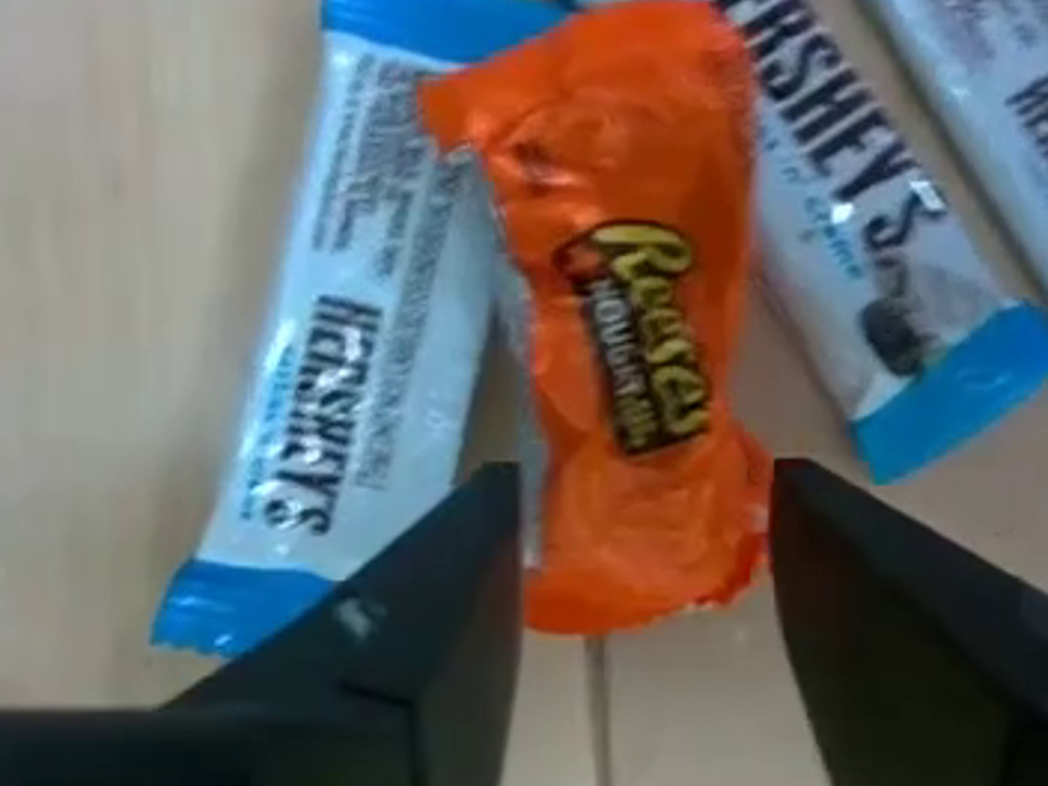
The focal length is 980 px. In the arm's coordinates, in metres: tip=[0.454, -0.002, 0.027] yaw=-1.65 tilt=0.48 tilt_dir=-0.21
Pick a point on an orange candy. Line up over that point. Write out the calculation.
Orange candy: pixel (599, 114)
Where the gripper would land: (659, 513)
Offset right in the image ≈ -0.007 m
Offset up in the image ≈ 0.050 m
Image right, in the arm's axes = (cos(yaw), sin(yaw)) = (cos(-1.65), sin(-1.65)) = (-0.079, -0.997)
Image up, in the arm's axes = (-sin(yaw), cos(yaw)) = (0.997, -0.079)
Move = offset right × image right + offset up × image up = -0.007 × (-0.079, -0.997) + 0.050 × (0.997, -0.079) = (0.050, 0.003) m
New position = tip + move = (0.454, -0.002) + (0.050, 0.003) = (0.504, 0.001) m
Length of the move = √(0.050² + 0.003²) = 0.050 m
Lined up to begin with (within 0.02 m)? 0.050 ≥ 0.02, so no
